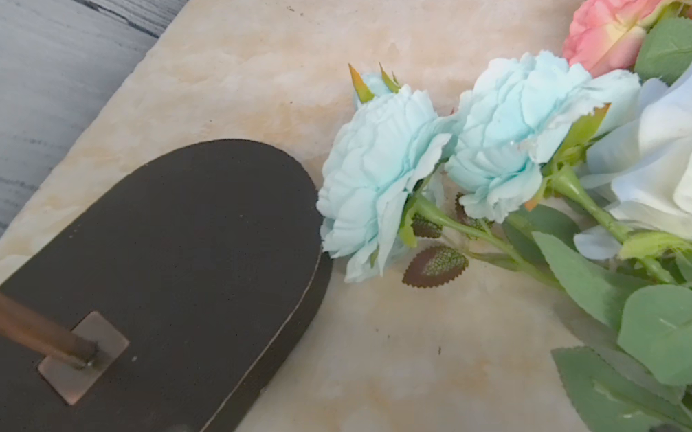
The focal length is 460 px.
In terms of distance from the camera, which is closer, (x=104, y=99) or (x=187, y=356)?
(x=187, y=356)

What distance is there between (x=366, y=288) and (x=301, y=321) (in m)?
0.029

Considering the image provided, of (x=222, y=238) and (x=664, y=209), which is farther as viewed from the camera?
(x=222, y=238)

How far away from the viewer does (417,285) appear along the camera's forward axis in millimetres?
187

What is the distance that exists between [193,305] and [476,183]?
11.2 cm

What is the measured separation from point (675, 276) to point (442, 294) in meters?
0.083

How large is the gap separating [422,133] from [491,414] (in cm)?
9.4

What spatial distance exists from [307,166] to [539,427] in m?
0.143

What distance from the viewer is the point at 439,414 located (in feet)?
0.533

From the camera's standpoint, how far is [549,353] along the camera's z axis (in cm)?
16.4

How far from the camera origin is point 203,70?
0.947ft

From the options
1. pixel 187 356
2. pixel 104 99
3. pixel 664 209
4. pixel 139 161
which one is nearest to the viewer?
pixel 664 209

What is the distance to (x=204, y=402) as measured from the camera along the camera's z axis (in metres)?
0.160

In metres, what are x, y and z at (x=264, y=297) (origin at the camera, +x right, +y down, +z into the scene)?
(-0.028, 0.027, 0.177)

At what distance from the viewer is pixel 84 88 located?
31.6 centimetres

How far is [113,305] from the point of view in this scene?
7.33 inches

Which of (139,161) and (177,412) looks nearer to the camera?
(177,412)

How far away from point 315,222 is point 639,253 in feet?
0.391

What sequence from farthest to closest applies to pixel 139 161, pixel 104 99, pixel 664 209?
pixel 104 99
pixel 139 161
pixel 664 209

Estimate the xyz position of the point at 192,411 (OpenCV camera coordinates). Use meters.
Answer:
(-0.047, 0.057, 0.160)

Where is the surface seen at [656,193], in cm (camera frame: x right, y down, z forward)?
(10.2, -0.7, 14.0)

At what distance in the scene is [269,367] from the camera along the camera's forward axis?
0.172 metres

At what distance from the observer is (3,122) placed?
282 mm
